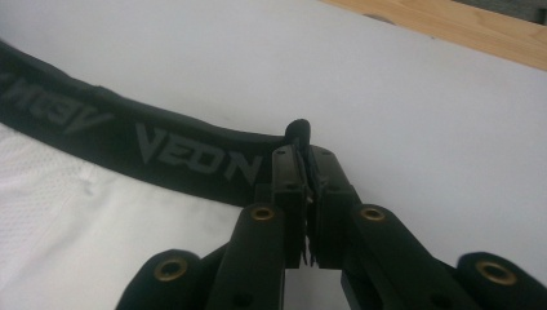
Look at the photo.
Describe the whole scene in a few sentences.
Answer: A black two-jawed gripper with brass-coloured rings at its joints reaches in from the bottom of the view. Its jaws are at the end of a dark band with grey lettering, attached to white fabric on the left. The surface behind is pale and plain, with a light wooden edge at the top right.
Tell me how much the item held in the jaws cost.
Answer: The photo can't show its price.
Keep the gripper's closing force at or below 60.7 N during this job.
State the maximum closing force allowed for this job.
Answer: 60.7 N
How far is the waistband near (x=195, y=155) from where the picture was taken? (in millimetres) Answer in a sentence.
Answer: From the lens, the waistband near (x=195, y=155) is about 129mm away.
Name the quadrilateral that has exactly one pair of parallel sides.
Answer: A trapezoid (trapezium in British English)
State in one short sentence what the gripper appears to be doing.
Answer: It appears to be gripping the edge of a piece of white fabric by its dark band.
